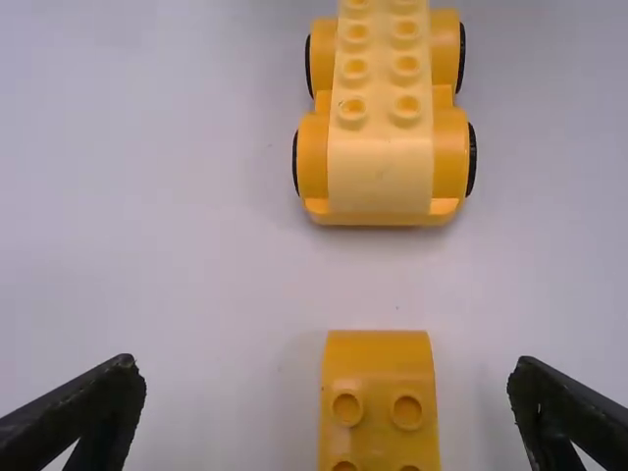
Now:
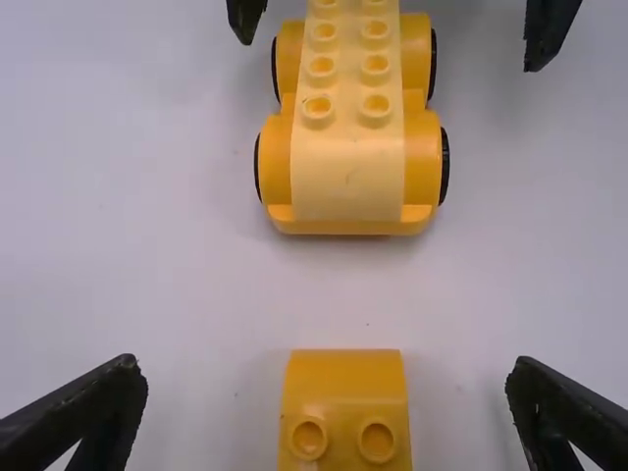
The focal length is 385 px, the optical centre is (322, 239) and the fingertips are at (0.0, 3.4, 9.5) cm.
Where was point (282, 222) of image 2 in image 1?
[318, 214]
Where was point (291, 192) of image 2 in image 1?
[328, 188]
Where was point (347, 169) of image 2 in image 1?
[380, 167]
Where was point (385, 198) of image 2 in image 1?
[414, 193]
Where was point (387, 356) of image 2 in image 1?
[416, 337]
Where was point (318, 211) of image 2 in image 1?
[352, 205]
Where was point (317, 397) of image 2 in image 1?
[353, 372]
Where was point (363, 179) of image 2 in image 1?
[395, 176]
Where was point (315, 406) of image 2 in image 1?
[352, 380]
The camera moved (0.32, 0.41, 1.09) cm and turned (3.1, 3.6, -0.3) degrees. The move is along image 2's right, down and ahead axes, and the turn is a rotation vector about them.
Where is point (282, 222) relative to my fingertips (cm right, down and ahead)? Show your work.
Match in image 1: (318, 214)
Lens distortion: small
With the camera's turn undone = (318, 214) rotated by (-3.1, -3.6, 0.3) degrees = (294, 235)
Shift in y = 235 - 222 = 13 px
Pixels from centre = 235 - 239 = -4 px
Depth = (focal length * move down - pixels from centre * move ahead) / shift = (385 * 0.41 - (-4) * 1.09) / 13 = (157.85 - (-4.36)) / 13 = 162.21 / 13 = 12.5 cm
Right of the camera = (x - centre x) * depth / focal length = (282 - 322) * 12.5 / 385 = -1.3 cm
Down from the camera = (y - centre y) * depth / focal length = (222 - 239) * 12.5 / 385 = -0.6 cm
Offset = (right, down, depth) - fingertips = (-1.3, -0.6, 12.5) - (0.0, 3.4, 9.5) = (-1.3, -4.0, 3.0) cm
If I closed now, would that point be between the fingertips? no
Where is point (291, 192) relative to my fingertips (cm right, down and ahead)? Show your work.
Match in image 1: (328, 188)
Lens distortion: small
With the camera's turn undone = (328, 188) rotated by (-3.1, -3.6, 0.3) degrees = (304, 209)
Shift in y = 209 - 192 = 17 px
Pixels from centre = 209 - 239 = -30 px
Depth = (focal length * move down - pixels from centre * move ahead) / shift = (385 * 0.41 - (-30) * 1.09) / 17 = (157.85 - (-32.7)) / 17 = 190.55 / 17 = 11.2 cm
Right of the camera = (x - centre x) * depth / focal length = (291 - 322) * 11.2 / 385 = -0.9 cm
Down from the camera = (y - centre y) * depth / focal length = (192 - 239) * 11.2 / 385 = -1.4 cm
Offset = (right, down, depth) - fingertips = (-0.9, -1.4, 11.2) - (0.0, 3.4, 9.5) = (-0.9, -4.8, 1.7) cm
If I closed now, would that point be between the fingertips? no
